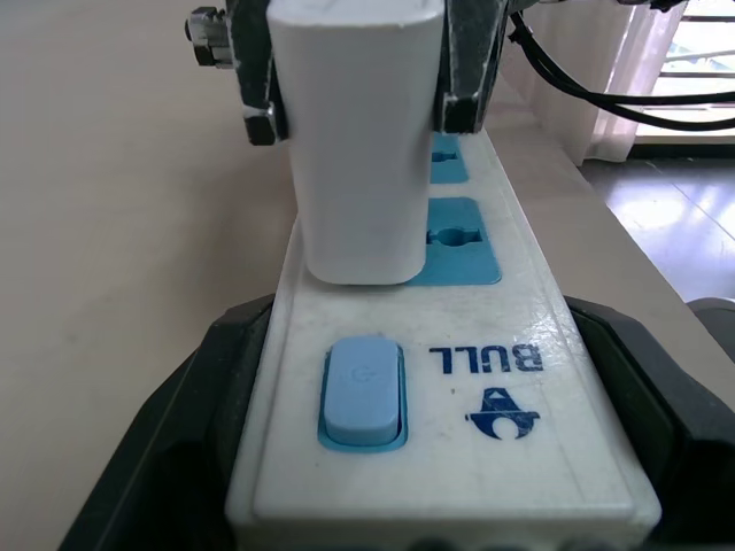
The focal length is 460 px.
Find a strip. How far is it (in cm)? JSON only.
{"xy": [484, 379], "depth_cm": 7.3}
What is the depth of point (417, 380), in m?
0.074
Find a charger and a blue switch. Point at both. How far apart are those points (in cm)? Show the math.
Charger: pixel (355, 149), depth ≈ 7.0 cm
Blue switch: pixel (362, 390), depth ≈ 6.9 cm
Difference in the image plane ≈ 3.7 cm
Depth difference = 7.0 - 6.9 = 0.1 cm
Distance = sqrt(difference in the image plane^2 + depth difference^2) = sqrt(3.7^2 + 0.1^2) = 3.7 cm
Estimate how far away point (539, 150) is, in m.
0.218
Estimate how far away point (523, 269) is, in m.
0.094
